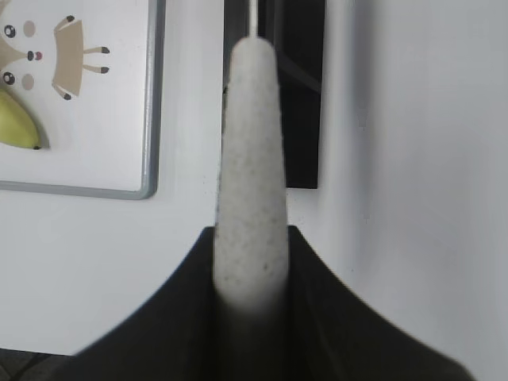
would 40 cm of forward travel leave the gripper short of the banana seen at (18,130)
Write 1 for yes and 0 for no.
0
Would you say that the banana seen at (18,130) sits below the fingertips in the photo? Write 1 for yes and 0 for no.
0.
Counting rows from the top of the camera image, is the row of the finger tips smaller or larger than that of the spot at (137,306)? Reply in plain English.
The row number is smaller for the finger tips.
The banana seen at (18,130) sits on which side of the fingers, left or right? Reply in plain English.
That's left.
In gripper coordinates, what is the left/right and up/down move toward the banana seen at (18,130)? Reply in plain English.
Move 18.1 cm left and 2.3 cm down.
